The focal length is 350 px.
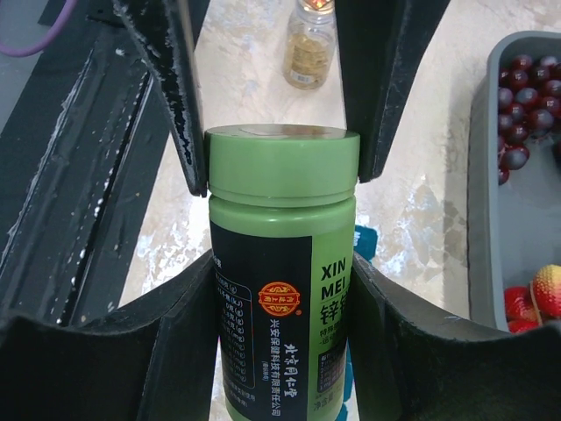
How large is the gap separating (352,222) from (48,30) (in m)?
0.429

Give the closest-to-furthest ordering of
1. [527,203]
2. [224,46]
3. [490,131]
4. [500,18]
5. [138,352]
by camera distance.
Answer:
1. [138,352]
2. [490,131]
3. [527,203]
4. [224,46]
5. [500,18]

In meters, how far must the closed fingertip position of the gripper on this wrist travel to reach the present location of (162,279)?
0.192

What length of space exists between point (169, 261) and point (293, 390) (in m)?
0.223

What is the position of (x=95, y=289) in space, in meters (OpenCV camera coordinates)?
(-0.168, 0.065, 0.300)

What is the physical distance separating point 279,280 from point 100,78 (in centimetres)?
35.8

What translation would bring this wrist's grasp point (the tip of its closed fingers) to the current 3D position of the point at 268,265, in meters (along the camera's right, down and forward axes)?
(-0.004, -0.004, -0.049)

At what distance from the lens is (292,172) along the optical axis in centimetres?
9.2

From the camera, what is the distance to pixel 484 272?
10.97 inches

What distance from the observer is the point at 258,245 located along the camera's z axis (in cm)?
9.9

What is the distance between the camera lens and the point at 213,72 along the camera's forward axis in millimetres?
376

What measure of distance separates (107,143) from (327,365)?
1.032 feet

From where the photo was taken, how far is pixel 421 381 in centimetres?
6.4

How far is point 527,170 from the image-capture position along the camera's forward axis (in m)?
0.364

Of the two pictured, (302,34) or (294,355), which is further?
(302,34)

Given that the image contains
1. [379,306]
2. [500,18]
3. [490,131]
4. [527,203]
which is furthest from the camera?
[500,18]

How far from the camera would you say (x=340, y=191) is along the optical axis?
10.0 cm

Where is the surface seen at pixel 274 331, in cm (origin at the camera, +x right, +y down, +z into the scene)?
(-0.4, 3.6, 10.6)

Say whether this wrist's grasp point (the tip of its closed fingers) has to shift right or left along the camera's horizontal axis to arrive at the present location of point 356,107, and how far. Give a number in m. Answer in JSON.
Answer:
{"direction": "right", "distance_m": 0.023}

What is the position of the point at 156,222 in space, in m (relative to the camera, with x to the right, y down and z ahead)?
(-0.121, 0.006, 0.319)

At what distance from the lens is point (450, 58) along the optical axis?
1.346 ft

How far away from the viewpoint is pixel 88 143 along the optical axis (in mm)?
333

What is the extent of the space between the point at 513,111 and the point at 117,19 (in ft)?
1.399

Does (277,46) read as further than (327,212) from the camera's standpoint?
Yes

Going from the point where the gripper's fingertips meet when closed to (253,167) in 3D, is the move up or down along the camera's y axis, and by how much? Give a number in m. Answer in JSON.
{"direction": "up", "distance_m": 0.031}

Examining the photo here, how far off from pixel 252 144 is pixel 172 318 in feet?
0.156

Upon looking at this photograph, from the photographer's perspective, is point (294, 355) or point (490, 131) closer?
point (294, 355)
